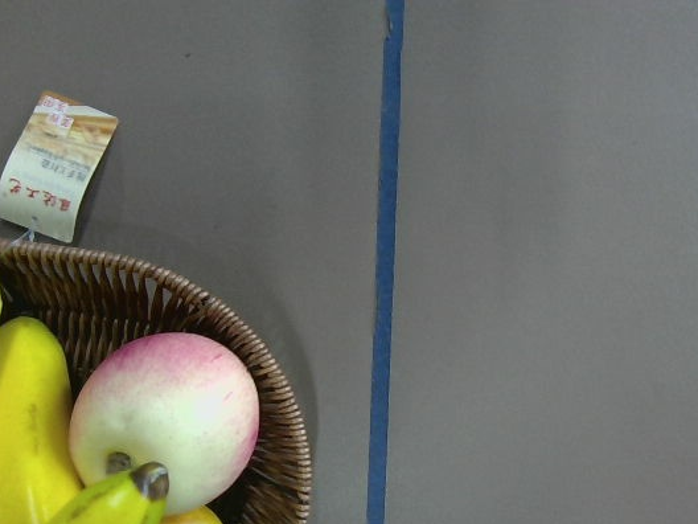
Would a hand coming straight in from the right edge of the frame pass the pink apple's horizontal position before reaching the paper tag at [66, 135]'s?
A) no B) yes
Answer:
B) yes
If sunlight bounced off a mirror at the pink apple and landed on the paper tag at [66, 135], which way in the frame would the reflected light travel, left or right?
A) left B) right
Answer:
A) left
